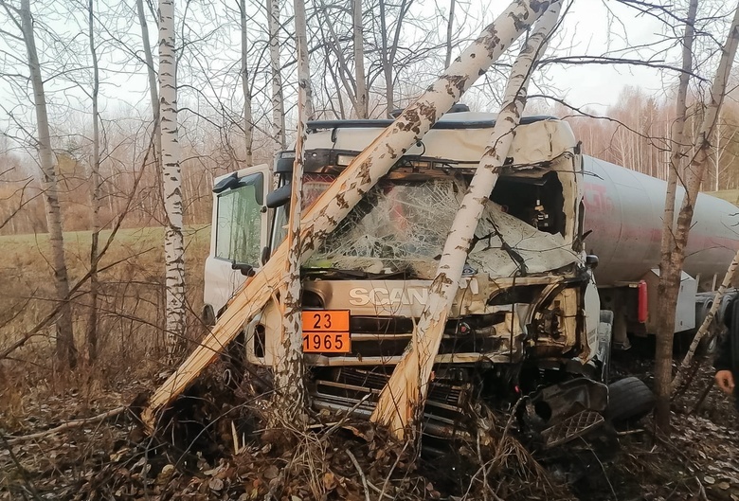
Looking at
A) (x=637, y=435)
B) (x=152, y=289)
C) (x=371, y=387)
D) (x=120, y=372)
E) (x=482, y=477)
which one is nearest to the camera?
(x=482, y=477)

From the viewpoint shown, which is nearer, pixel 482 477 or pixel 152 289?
pixel 482 477

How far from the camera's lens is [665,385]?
5.23 m

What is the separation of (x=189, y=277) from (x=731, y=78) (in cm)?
1169

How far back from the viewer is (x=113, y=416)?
14.3ft

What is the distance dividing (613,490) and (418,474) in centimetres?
153

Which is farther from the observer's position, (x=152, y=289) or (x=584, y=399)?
(x=152, y=289)

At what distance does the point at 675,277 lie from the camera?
5.27m

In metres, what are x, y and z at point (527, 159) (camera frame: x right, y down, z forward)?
(1.29, -0.74, 4.41)

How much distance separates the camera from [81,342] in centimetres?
806

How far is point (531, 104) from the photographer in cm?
704

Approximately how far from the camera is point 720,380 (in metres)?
3.64

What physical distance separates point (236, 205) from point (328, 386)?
2.74 meters

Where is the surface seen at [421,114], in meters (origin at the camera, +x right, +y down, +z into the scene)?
(0.37, -0.97, 3.85)

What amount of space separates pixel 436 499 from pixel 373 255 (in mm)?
1798

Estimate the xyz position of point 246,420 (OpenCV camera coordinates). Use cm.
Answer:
(-91, 126, 399)

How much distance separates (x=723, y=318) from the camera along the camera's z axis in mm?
3734

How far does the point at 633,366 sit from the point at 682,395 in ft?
7.24

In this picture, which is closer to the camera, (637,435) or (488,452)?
(488,452)

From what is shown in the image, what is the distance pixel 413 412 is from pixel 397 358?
47cm

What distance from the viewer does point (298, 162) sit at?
3764 mm

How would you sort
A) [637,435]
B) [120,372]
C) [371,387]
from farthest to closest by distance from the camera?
[120,372], [637,435], [371,387]

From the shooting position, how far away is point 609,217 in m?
6.50
